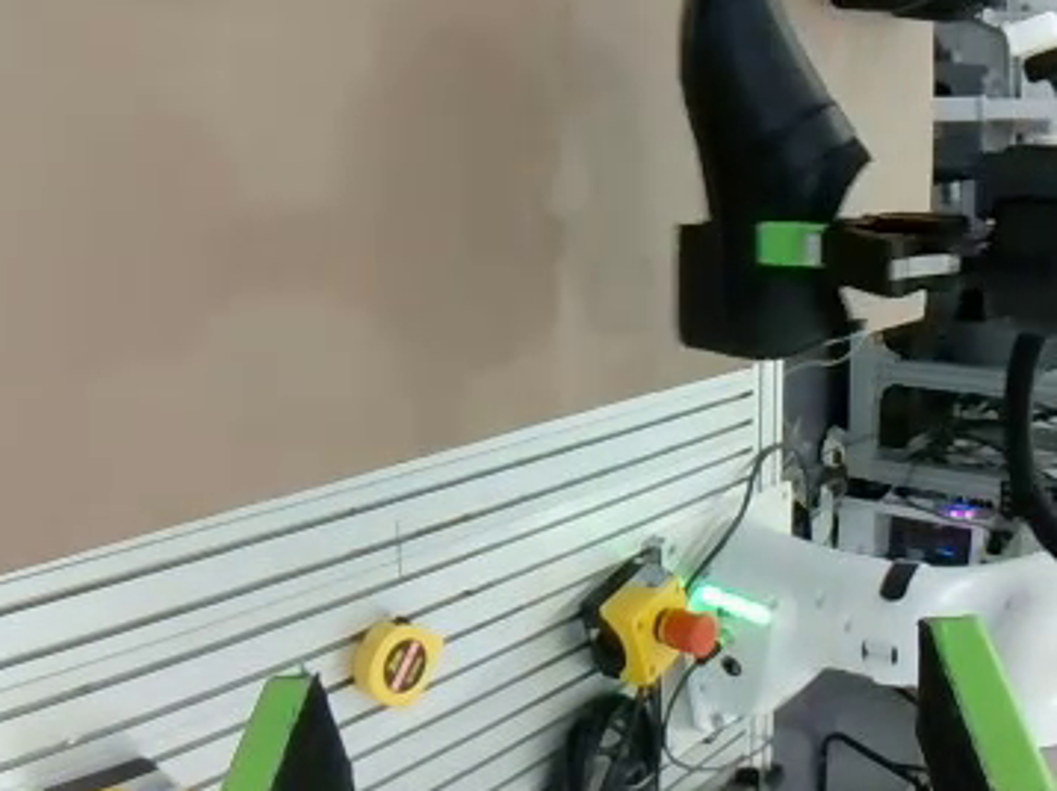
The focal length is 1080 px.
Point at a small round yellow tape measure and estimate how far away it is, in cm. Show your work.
Pixel: (394, 659)
Endpoints: (375, 697), (412, 623)
Size in the image = sqrt((412 - 375)^2 + (697 - 623)^2) = 83 px
True size ≈ 5.8 cm
Distance = focal length * true size / size in the image = 1080 * 5.8 / 83 = 75.5 cm
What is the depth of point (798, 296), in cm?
55.5
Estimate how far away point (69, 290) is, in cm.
39.3
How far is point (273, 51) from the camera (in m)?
0.456
